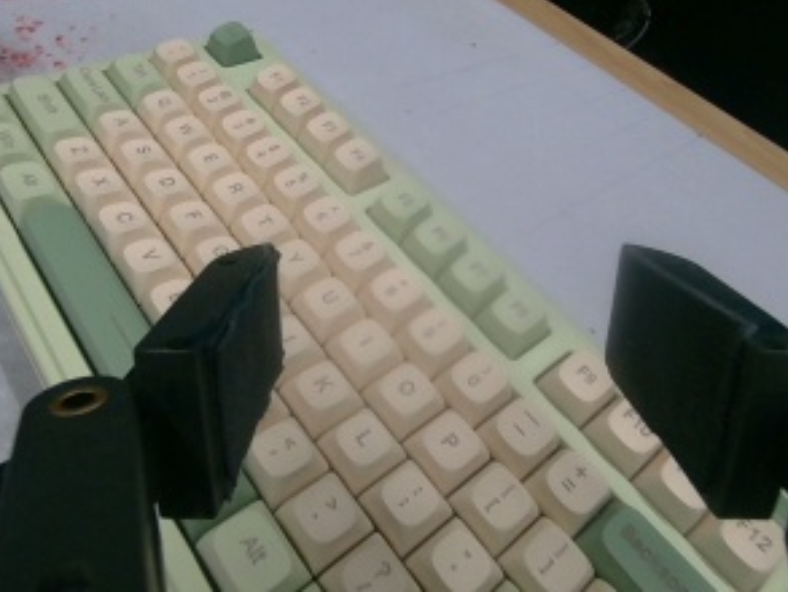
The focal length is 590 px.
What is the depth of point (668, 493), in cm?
15.6
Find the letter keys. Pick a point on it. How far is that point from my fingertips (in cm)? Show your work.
Where the fingertips would meet: pixel (445, 303), depth ≈ 11.2 cm
Letter keys: pixel (369, 351), depth ≈ 17.1 cm
Ahead = object depth - fingertip depth = 17.1 - 11.2 = 5.9 cm
Right of the fingertips ≈ -1.7 cm
Down from the fingertips ≈ 1.7 cm
Straight-line distance = √(ahead² + right² + down²) = √(5.9² + (-1.7)² + 1.7²) = 6.4 cm
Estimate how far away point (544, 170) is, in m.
0.309
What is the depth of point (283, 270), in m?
0.187
